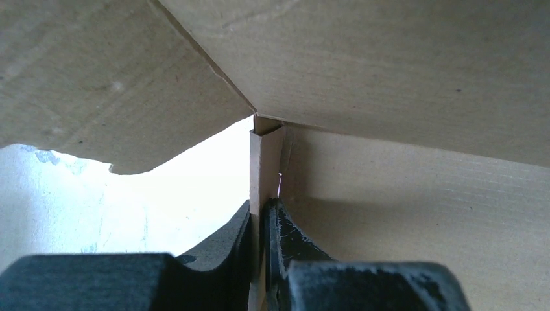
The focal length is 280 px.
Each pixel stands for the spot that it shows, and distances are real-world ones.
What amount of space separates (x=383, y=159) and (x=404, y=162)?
0.036 feet

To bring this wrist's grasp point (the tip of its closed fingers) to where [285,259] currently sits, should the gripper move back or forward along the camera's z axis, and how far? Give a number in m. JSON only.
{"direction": "back", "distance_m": 0.075}

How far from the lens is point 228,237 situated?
91mm

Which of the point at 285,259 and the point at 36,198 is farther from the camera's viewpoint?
the point at 36,198

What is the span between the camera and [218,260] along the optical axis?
7.3 cm

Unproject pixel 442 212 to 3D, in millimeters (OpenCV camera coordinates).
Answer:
(84, 28, 143)

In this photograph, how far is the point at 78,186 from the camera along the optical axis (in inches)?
8.65

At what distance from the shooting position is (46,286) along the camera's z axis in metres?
0.031

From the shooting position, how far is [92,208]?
215mm

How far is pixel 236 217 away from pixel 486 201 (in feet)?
0.400

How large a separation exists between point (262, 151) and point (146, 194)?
0.419ft

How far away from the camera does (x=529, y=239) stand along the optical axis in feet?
0.430

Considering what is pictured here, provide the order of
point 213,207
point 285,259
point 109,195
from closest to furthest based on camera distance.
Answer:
1. point 285,259
2. point 213,207
3. point 109,195

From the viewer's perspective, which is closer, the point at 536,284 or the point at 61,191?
the point at 536,284

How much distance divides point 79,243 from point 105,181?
55 mm

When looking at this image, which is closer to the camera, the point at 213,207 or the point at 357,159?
the point at 357,159

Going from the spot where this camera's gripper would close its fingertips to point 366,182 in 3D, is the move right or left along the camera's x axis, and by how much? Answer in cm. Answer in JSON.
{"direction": "right", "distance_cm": 5.7}

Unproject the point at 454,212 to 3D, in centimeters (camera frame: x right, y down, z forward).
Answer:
(8.9, 2.8, 14.1)

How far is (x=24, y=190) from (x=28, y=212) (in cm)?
1.9

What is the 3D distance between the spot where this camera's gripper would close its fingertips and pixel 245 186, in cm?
4.0

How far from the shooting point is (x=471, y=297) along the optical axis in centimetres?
14.1

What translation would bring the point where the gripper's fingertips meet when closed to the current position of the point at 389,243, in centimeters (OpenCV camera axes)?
(6.9, 2.3, 0.6)

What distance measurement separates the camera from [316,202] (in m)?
0.165

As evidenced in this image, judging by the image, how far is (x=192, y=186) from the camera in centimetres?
19.5

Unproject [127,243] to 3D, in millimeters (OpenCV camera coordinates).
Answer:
(-113, 64, 206)

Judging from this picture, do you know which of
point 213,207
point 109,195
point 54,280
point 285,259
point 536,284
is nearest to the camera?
point 54,280
